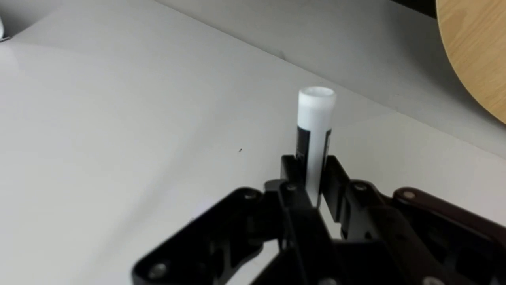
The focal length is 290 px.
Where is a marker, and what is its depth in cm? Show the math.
Position in the image: (317, 97)
Endpoints: (296, 145), (327, 147)
Apparent span = √((327 - 296)² + (147 - 145)²) = 31 px
Actual span ≈ 1.6 cm
Depth = focal length · actual span / apparent span = 290 · 1.6 / 31 = 15.0 cm
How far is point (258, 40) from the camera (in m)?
0.590
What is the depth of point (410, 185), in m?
0.400
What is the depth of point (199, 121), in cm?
37.9
